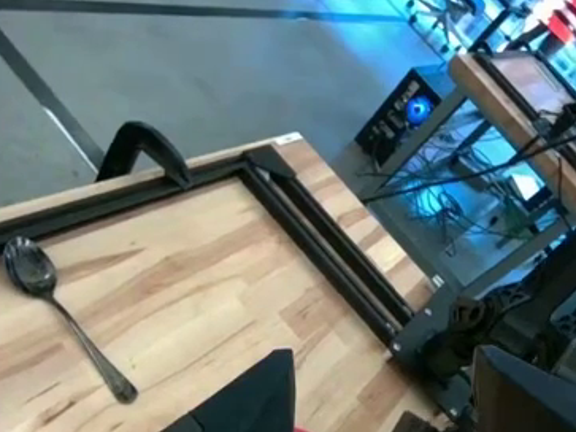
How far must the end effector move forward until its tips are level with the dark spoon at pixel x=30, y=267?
32.0 cm
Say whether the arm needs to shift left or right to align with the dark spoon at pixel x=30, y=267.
Left
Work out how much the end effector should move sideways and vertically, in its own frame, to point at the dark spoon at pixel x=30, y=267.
Left: 27.5 cm and down: 8.3 cm
